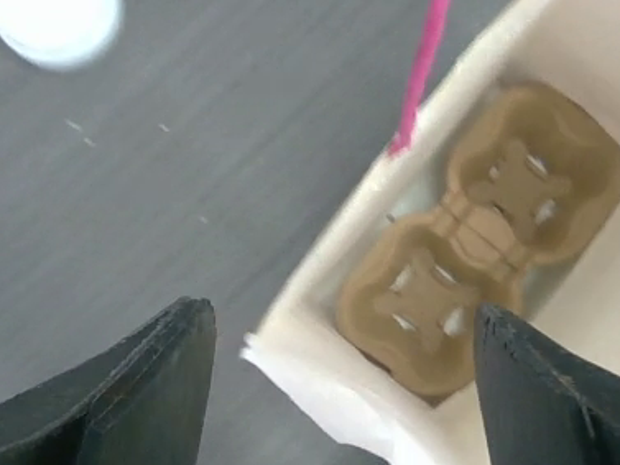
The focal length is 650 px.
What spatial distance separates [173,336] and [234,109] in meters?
0.37

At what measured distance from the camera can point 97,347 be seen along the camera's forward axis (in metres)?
0.47

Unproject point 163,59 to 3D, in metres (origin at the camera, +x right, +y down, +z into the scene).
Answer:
(-0.106, -0.125, 0.477)

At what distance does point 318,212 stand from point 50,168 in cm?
19.7

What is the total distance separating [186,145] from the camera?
0.47 m

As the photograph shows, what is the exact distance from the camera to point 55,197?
47.7cm

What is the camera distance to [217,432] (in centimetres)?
45.7

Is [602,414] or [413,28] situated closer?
[602,414]

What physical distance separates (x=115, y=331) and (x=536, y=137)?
1.055 ft

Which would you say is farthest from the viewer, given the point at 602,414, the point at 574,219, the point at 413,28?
the point at 413,28

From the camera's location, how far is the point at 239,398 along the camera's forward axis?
1.500 ft

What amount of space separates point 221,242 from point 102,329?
104 millimetres

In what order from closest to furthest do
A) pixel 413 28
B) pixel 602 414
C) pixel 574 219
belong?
pixel 602 414, pixel 574 219, pixel 413 28

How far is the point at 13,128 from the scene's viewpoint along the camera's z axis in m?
0.48

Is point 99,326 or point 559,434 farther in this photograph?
point 99,326

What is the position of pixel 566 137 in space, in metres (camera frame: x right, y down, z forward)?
(0.168, -0.063, 0.412)

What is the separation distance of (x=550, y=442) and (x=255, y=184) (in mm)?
387

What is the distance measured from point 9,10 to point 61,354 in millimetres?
240

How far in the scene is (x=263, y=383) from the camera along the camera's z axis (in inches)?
18.00

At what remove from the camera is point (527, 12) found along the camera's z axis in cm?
21.0

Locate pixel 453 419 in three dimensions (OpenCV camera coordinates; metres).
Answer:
(0.097, 0.127, 0.430)

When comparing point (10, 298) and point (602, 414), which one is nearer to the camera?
point (602, 414)

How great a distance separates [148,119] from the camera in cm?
47.5
